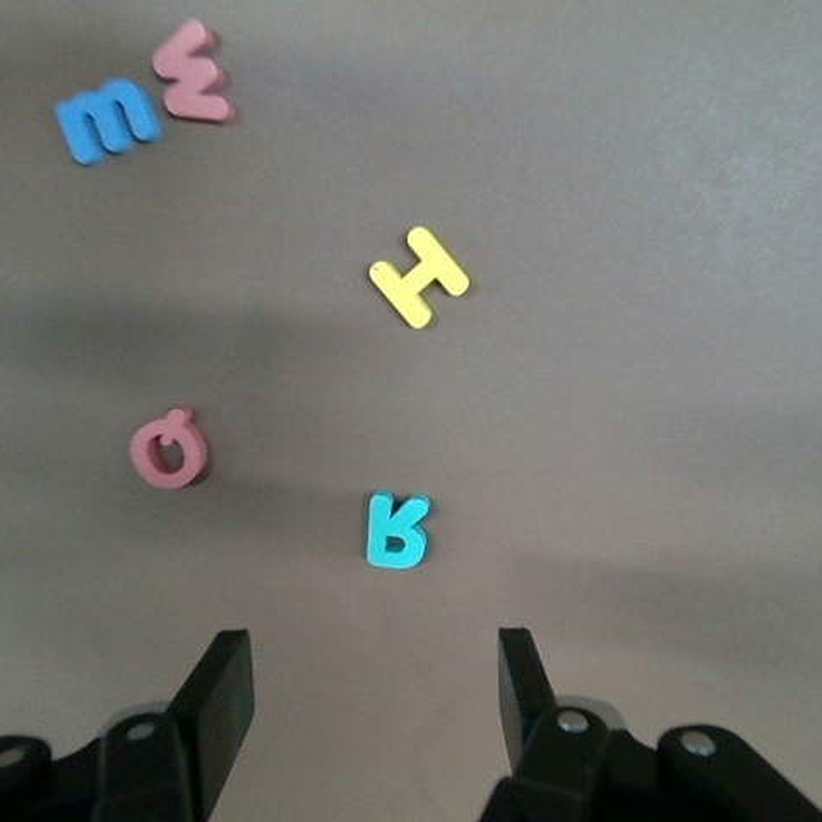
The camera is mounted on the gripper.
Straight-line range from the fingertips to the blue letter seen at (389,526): 12.8 centimetres.
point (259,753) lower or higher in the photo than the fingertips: Lower.
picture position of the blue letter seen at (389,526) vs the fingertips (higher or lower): Higher.
